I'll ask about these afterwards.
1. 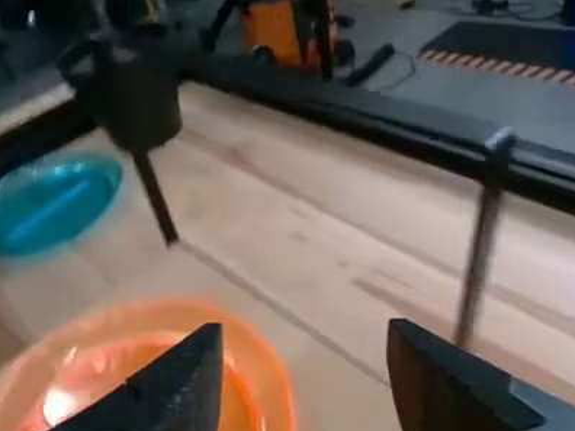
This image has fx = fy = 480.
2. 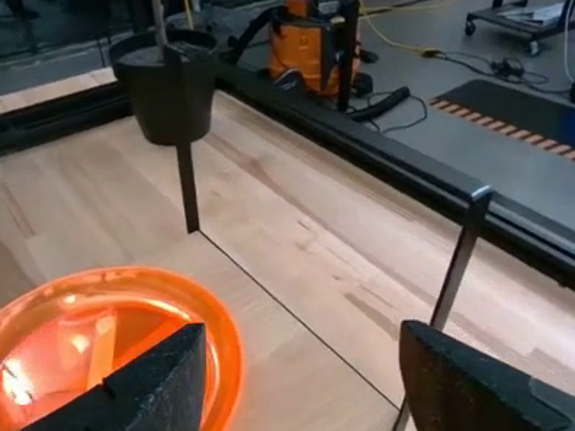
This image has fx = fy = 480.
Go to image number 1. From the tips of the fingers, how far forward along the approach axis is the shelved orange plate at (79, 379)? Roughly 11.1 centimeters
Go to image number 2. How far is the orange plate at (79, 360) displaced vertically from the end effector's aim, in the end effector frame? Down 9.0 centimeters
